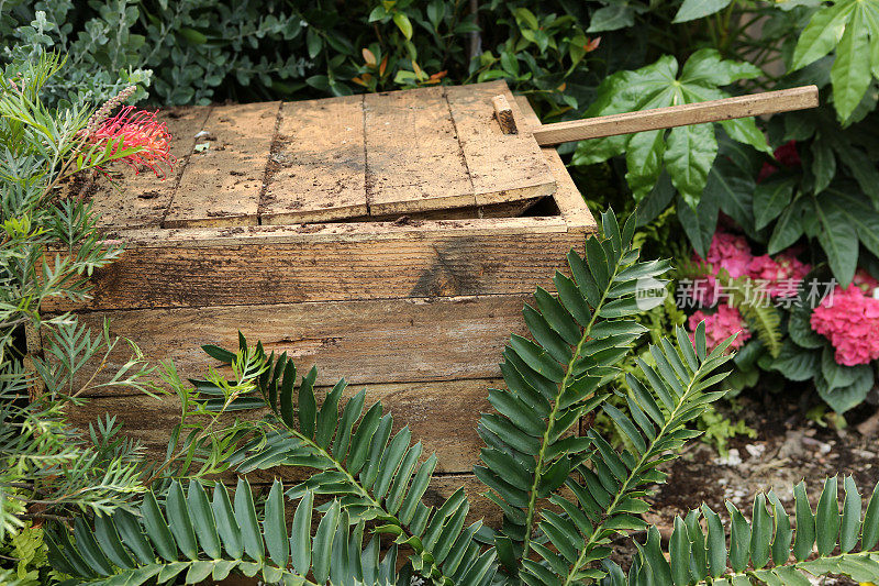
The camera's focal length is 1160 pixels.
Comparing the fern frond located at (221, 543) with the wooden lid, the nearer to the camera is the fern frond.
The wooden plank located at (330, 272) lies at roughly 1.6 metres from the camera.
From one end to the other, the wooden lid is roughly 0.7 metres.
The width across the wooden compost bin works out to 0.8 metres.
The longest side of the wooden plank located at (330, 272) is approximately 0.8 metres.
Width-wise, the green palm-like leaf located at (560, 384) comes in at 0.2 metres.
